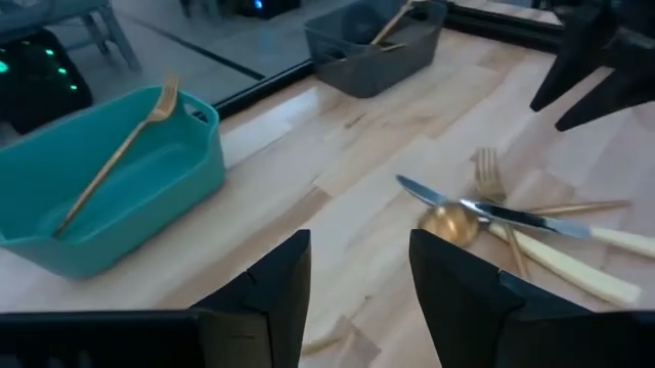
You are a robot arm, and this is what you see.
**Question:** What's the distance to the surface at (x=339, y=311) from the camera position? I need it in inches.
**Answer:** 10.3 inches

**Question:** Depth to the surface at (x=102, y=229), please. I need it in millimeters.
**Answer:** 274 millimeters

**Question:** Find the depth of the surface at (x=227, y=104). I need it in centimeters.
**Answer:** 46.8 centimeters

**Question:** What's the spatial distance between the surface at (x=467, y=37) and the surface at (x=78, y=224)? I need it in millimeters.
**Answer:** 659 millimeters

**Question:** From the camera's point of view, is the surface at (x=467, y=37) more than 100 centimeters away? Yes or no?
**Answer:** No

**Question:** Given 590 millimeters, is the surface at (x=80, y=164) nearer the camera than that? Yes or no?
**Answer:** Yes

